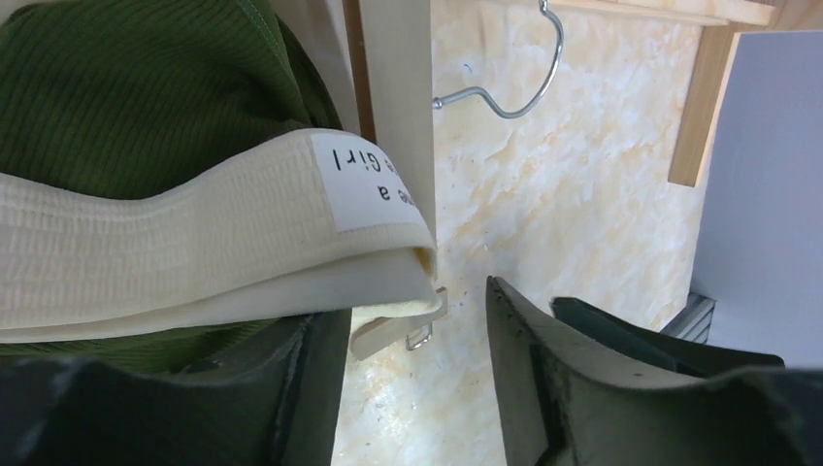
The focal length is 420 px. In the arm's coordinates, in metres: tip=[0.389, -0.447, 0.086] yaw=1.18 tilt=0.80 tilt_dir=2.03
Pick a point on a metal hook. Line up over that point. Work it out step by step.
Metal hook: pixel (552, 18)
Spot straight below the gripper: (338, 238)
Error right in the image ≈ 0.134 m
Error up in the image ≈ 0.109 m
Image right, in the arm's axes = (cos(yaw), sin(yaw)) = (cos(1.18), sin(1.18)) = (0.381, 0.925)
Image up, in the arm's axes = (-sin(yaw), cos(yaw)) = (-0.925, 0.381)
Move = error right × image right + error up × image up = 0.134 × (0.381, 0.925) + 0.109 × (-0.925, 0.381) = (-0.050, 0.165) m
New position = tip + move = (0.389, -0.447) + (-0.050, 0.165) = (0.339, -0.282) m
Length of the move = √((-0.050)² + 0.165²) = 0.172 m
Lined up already (within 0.02 m)? 0.172 ≥ 0.02, so no
